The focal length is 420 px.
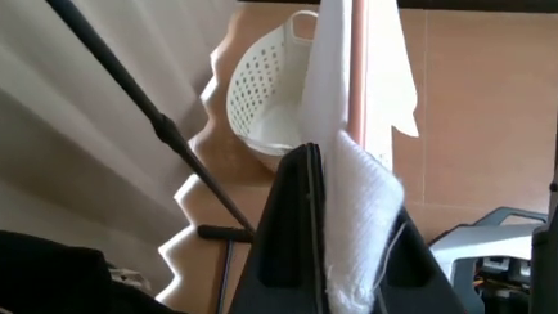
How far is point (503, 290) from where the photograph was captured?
1012mm

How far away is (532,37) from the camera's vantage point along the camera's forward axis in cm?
148.5

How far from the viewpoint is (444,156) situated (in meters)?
1.37

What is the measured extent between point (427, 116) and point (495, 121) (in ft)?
0.73

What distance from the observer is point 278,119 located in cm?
148.8

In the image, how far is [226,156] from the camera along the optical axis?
61.60 inches

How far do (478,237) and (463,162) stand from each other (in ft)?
1.27

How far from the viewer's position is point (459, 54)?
1.52 metres

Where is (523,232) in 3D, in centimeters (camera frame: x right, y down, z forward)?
(61.4, 18.8, 100.3)

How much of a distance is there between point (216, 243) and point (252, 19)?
3.030ft

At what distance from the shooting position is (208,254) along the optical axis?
1.40 meters

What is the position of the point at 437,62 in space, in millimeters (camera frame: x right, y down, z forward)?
(584, -346, 1525)

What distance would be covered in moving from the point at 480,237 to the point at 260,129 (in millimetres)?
776

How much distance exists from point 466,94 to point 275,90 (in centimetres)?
66.8

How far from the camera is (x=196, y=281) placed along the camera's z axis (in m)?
1.37

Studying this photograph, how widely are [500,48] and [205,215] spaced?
3.995 ft

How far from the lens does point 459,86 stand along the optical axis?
1.47m

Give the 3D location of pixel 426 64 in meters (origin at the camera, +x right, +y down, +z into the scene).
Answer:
(0.543, -0.337, 1.530)
